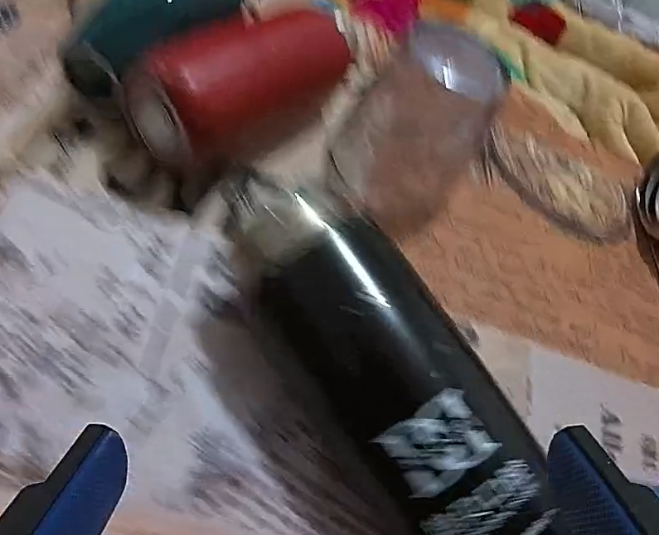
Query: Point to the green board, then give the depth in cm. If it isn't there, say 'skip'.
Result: skip
Query: Tell me how far into the scene pixel [592, 490] sits, measured from the camera. Answer in cm.
Result: 8.4
Query: Depth estimate for the teal cup, please. Answer in cm. If it isn't there, say 'skip'.
Result: 21.3
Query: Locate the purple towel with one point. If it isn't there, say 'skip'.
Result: skip
Query: Depth estimate for the tall black cup @ [419, 408], please. Answer in cm. If it isn't there, say 'skip'.
Result: 15.8
Query: Point to the red cup, then give the depth in cm. If it isn't there, say 'skip'.
Result: [244, 85], 22.0 centimetres
